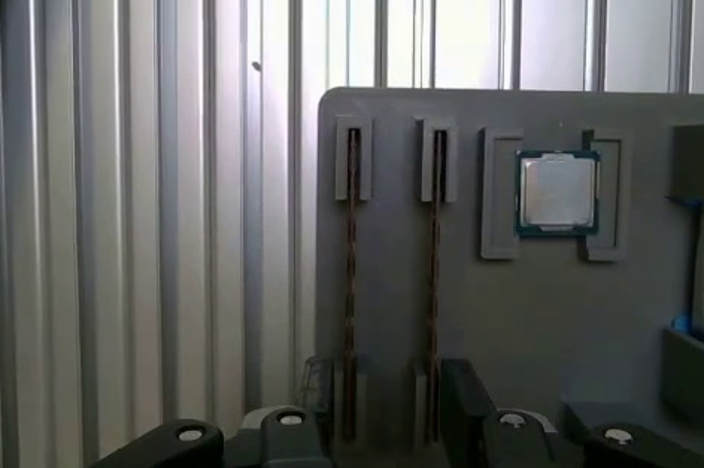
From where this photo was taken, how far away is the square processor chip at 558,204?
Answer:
Approximately 25.6 cm.
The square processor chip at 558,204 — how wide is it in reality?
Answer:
roughly 3.5 cm
